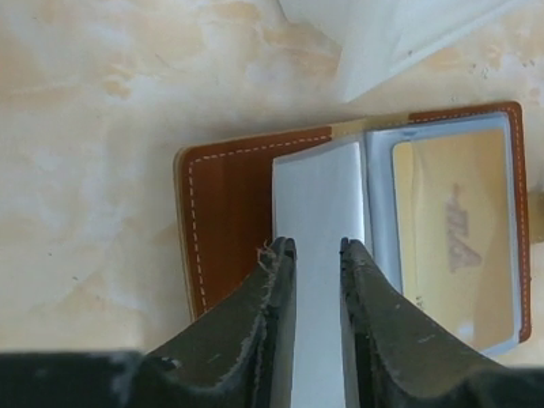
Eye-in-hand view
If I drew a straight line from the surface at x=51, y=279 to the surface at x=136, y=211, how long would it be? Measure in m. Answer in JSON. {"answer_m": 0.029}
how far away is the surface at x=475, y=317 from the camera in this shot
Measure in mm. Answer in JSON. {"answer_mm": 223}
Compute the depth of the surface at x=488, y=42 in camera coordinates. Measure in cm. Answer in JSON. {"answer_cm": 22.8}
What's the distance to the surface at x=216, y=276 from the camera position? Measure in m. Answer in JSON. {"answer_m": 0.168}
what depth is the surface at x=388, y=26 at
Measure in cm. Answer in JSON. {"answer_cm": 14.4}
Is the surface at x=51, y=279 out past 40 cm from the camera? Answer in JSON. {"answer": false}
